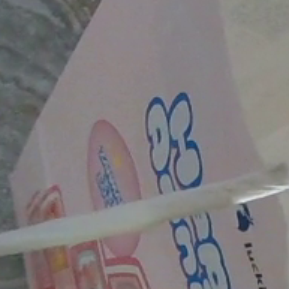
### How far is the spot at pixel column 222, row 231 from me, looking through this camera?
113 mm.

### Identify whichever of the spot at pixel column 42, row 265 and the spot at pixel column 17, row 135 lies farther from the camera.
The spot at pixel column 17, row 135.

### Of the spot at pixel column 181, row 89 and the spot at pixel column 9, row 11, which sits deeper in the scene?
The spot at pixel column 9, row 11.

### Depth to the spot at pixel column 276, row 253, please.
96 mm.

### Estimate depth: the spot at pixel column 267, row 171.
96 mm.

